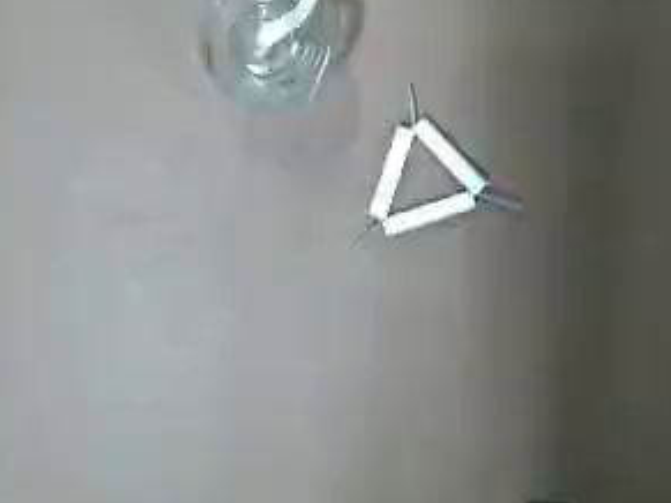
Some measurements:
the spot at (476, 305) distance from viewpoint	56 cm
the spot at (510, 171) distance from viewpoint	54 cm
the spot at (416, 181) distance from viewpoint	54 cm
